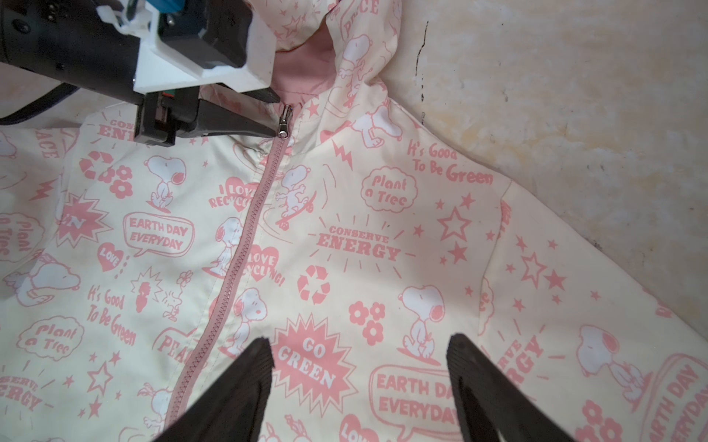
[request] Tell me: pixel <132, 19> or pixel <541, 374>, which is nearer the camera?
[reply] That would be pixel <132, 19>.
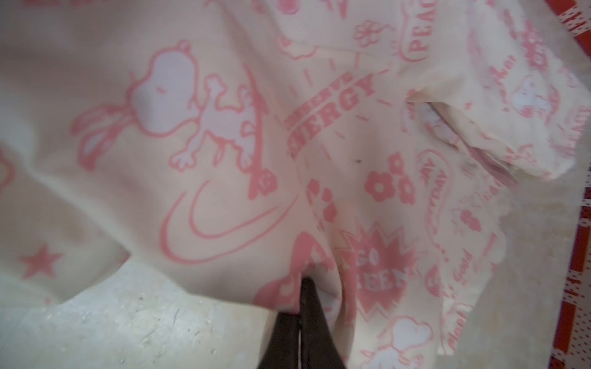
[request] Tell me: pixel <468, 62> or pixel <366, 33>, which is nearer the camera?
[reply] That would be pixel <366, 33>.
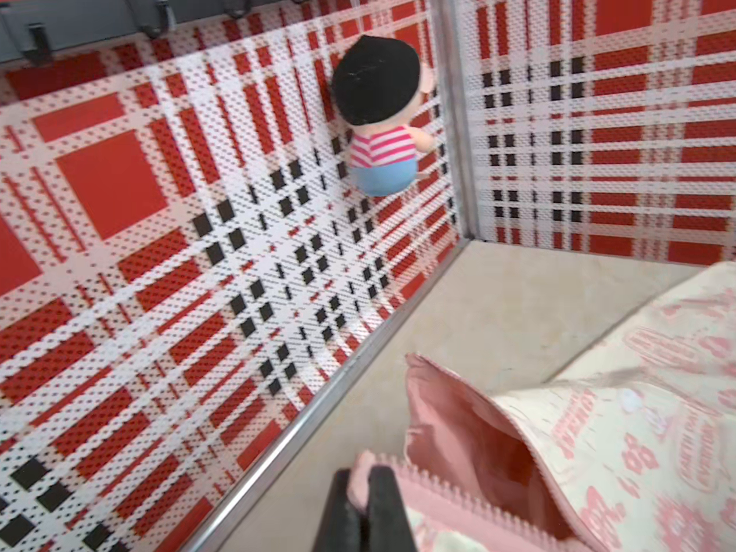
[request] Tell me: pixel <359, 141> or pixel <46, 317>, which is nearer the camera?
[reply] That would be pixel <46, 317>.
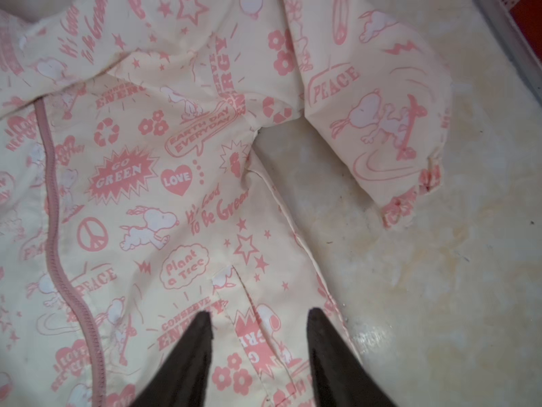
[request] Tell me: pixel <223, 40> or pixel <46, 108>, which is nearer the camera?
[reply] That would be pixel <223, 40>.
